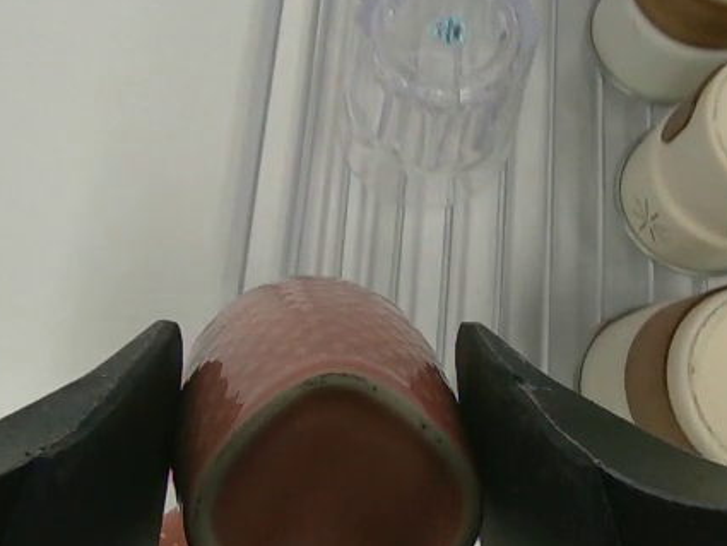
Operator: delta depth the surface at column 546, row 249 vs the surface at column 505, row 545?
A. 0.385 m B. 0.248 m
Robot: B
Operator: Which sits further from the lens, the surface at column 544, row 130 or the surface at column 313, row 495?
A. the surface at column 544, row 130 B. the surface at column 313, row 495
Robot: A
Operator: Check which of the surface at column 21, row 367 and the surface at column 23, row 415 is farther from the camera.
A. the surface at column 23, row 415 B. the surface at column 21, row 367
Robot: B
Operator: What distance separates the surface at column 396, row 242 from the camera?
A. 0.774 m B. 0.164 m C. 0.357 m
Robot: C
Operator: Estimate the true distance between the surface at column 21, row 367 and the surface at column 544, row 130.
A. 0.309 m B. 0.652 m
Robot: A
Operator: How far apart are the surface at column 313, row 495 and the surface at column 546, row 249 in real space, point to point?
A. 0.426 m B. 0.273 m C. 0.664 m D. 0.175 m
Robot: B
